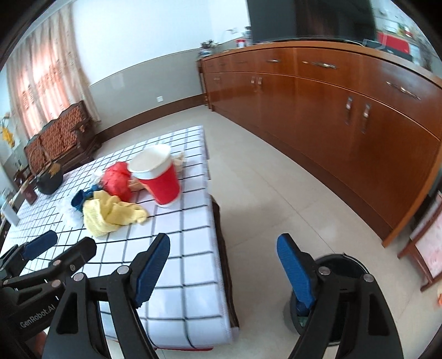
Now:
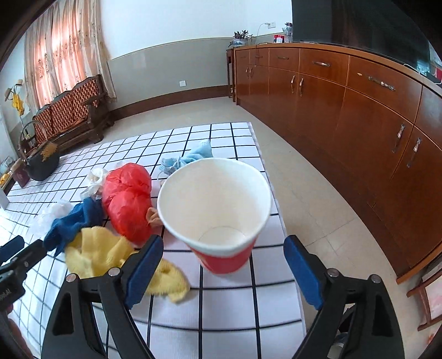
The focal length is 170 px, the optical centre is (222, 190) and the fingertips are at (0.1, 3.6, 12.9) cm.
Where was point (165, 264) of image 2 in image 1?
[137, 205]
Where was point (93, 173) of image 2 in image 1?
[95, 174]
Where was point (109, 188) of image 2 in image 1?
[107, 176]
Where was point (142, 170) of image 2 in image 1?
[126, 163]
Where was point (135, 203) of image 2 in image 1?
[121, 178]
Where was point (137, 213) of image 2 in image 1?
[122, 183]
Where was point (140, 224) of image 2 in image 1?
[124, 188]
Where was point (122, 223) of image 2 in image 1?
[115, 189]
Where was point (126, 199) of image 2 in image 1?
[116, 176]
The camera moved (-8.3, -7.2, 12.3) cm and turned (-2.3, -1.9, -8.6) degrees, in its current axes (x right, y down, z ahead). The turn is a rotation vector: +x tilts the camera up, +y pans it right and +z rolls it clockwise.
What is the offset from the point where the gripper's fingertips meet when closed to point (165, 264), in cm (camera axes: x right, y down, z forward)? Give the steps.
Same point in image 1: (137, 205)
Lens distortion: too large to triangulate
Depth ≈ 13.6 cm
Right of the camera ≈ -5.2 cm
Down from the camera ≈ 6.6 cm
Offset = (right, down, depth) − fingertips = (-5.2, 6.6, 13.6) − (0.1, 3.6, 12.9) = (-5.3, 3.0, 0.7) cm
Would the fingertips close on that exact spot? no
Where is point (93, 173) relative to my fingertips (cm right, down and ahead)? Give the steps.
Same point in image 1: (95, 174)
Lens distortion: too large to triangulate
Depth ≈ 22.3 cm
Right of the camera ≈ -21.7 cm
Down from the camera ≈ -2.9 cm
Offset = (right, down, depth) − fingertips = (-21.7, -2.9, 22.3) − (0.1, 3.6, 12.9) = (-21.8, -6.5, 9.4) cm
Would the fingertips close on that exact spot? no
